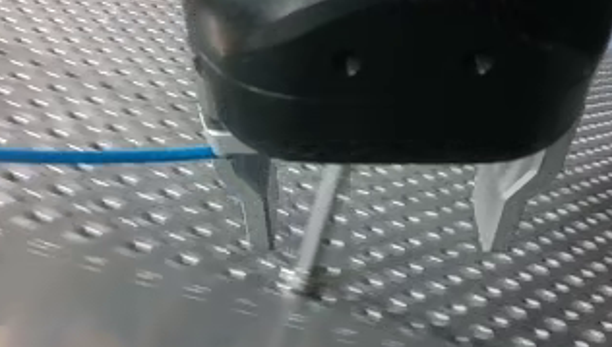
**Of the single post located at (320, 216) and the surface at (2, 14), which is a longer way from the camera?**
surface at (2, 14)

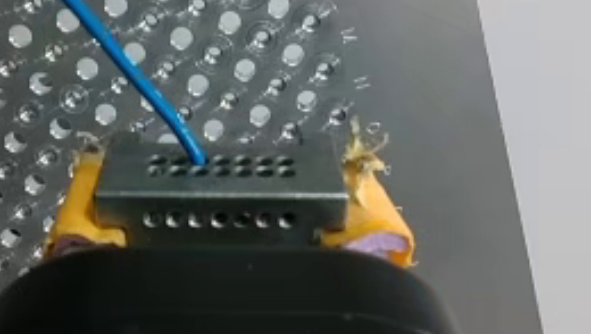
**Of the grey connector located at (217, 173) and the surface at (303, 98), which is a longer way from the camera?**
surface at (303, 98)

